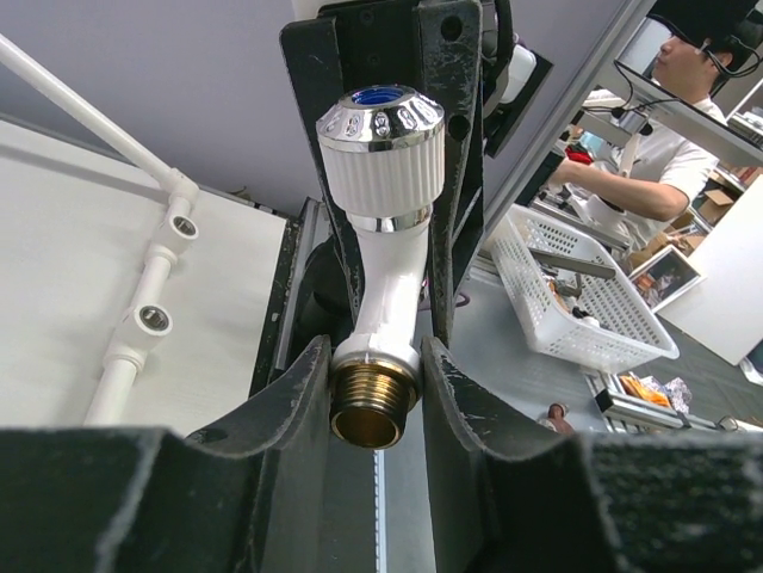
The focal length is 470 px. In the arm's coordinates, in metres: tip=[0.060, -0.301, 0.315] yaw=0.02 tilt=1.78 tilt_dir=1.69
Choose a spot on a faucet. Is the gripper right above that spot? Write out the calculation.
Faucet: at (385, 275)
Going straight down, the gripper lands at: (379, 345)
Error right in the picture ≈ -0.004 m
Error up in the picture ≈ 0.022 m
Picture right, in the arm's axes = (cos(yaw), sin(yaw)) = (cos(0.02), sin(0.02)) = (1.000, 0.020)
Picture up, in the arm's axes = (-sin(yaw), cos(yaw)) = (-0.020, 1.000)
Move = error right × picture right + error up × picture up = -0.004 × (1.000, 0.020) + 0.022 × (-0.020, 1.000) = (-0.004, 0.022) m
New position = tip + move = (0.060, -0.301) + (-0.004, 0.022) = (0.056, -0.279) m
Distance to move = √((-0.004)² + 0.022²) = 0.022 m
Lined up (within 0.02 m)? 0.022 ≥ 0.02, so no
